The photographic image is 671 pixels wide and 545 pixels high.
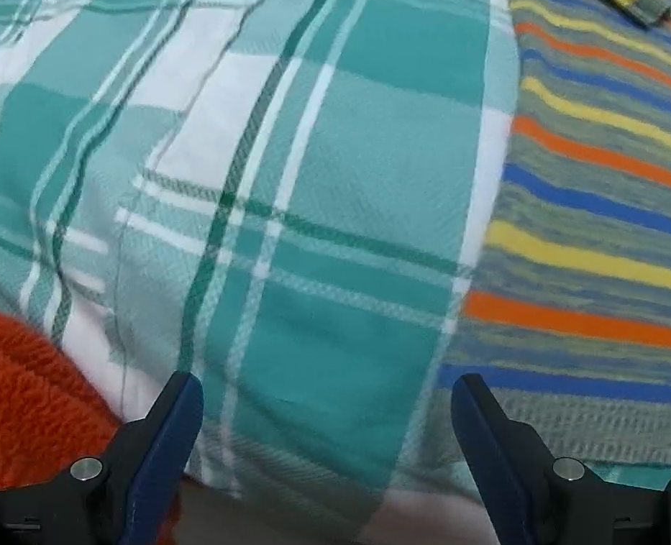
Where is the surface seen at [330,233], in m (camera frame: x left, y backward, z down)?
(0.002, -0.168, -0.015)

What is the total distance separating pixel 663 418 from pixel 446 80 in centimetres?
18.0

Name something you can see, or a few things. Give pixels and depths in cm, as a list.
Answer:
- teal plaid bed cover (201, 90): 19.4 cm
- small striped knit sweater (668, 190): 16.6 cm

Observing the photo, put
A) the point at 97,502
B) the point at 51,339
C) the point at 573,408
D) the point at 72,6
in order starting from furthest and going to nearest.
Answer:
the point at 72,6 > the point at 51,339 > the point at 573,408 > the point at 97,502

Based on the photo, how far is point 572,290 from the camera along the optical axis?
15.7 centimetres

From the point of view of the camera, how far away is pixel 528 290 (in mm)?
158

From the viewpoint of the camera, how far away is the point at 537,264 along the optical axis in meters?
0.161

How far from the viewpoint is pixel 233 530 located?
22.52 inches

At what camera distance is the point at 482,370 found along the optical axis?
154 mm

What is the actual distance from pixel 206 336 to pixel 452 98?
0.148m

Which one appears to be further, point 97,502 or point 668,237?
point 668,237

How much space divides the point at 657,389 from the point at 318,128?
182mm

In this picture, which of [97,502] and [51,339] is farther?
[51,339]

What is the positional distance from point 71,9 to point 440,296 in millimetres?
313

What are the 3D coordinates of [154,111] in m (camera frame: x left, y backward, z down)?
(0.086, -0.192, -0.077)

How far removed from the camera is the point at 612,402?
0.481 feet

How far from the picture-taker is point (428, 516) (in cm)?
17.2

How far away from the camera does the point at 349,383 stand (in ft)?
0.520
